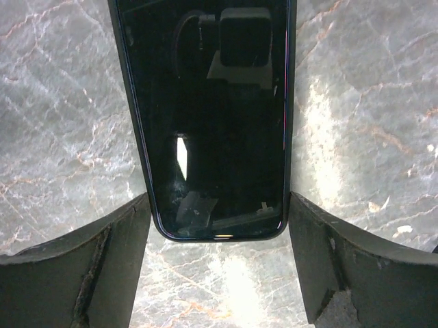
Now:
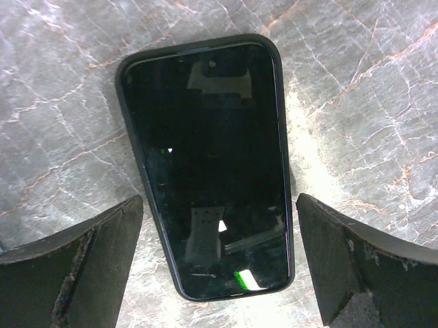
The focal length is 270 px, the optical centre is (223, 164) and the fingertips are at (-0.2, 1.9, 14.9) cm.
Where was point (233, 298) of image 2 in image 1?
[216, 241]
